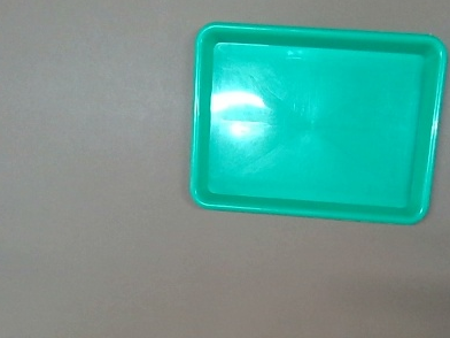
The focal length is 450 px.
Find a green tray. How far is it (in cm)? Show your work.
Pixel: (317, 118)
Opposite edges: (194, 115), (437, 130)
Size in the image = sqrt((437 - 194)^2 + (130 - 115)^2) = 243 px
Actual size ≈ 33.4 cm
Depth = focal length * actual size / size in the image = 450 * 33.4 / 243 = 61.9 cm
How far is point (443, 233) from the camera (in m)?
0.651
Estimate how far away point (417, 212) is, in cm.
62.2
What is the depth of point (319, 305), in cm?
67.8
